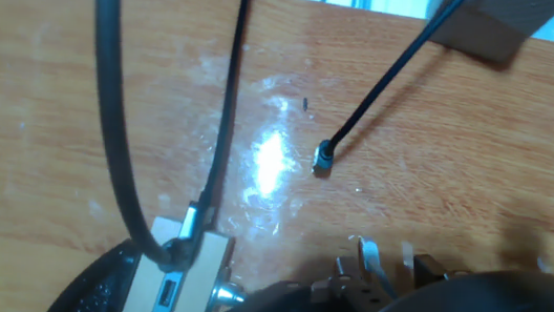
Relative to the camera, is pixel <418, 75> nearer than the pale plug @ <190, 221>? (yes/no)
No
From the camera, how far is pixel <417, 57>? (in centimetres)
It's 27.6 centimetres away.
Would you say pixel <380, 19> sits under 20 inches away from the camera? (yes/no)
Yes
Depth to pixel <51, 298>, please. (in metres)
Depth: 0.263 metres.
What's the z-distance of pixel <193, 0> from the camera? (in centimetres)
Estimated at 28.3 centimetres.
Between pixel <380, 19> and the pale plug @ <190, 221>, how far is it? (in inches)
Roughly 6.3 inches.
